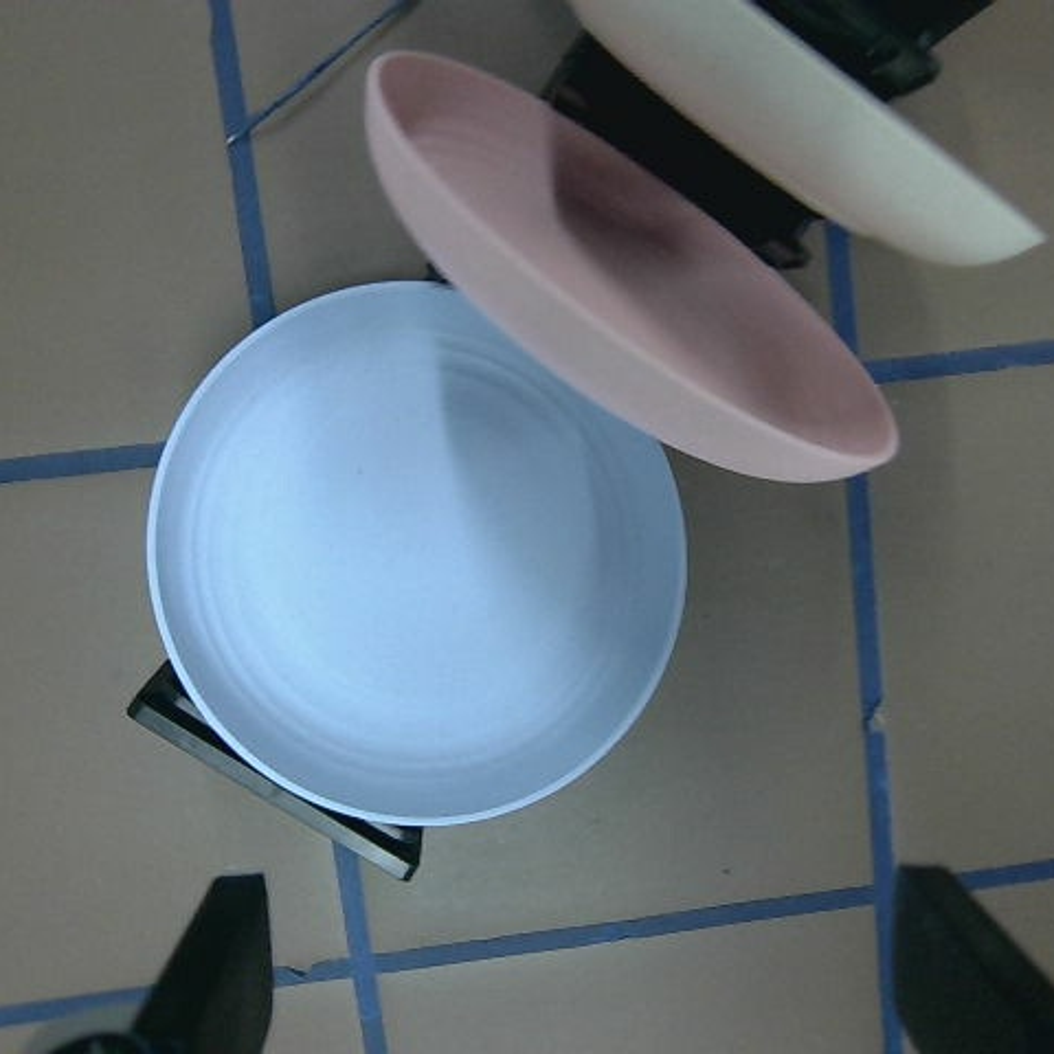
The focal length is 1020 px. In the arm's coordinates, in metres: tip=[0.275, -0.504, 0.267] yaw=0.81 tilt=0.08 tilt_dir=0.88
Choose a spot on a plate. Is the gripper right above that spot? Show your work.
Plate: pixel (416, 558)
Going straight down, the gripper lands at: (480, 607)
Error right in the image ≈ -0.026 m
Error up in the image ≈ 0.020 m
Image right, in the arm's axes = (cos(yaw), sin(yaw)) = (cos(0.81), sin(0.81)) = (0.689, 0.724)
Image up, in the arm's axes = (-sin(yaw), cos(yaw)) = (-0.724, 0.689)
Move = error right × image right + error up × image up = -0.026 × (0.689, 0.724) + 0.020 × (-0.724, 0.689) = (-0.032, -0.005) m
Target = tip + move = (0.275, -0.504) + (-0.032, -0.005) = (0.243, -0.509) m
Distance to move = √((-0.032)² + (-0.005)²) = 0.032 m
Lined up (within 0.02 m)? 0.032 ≥ 0.02, so no
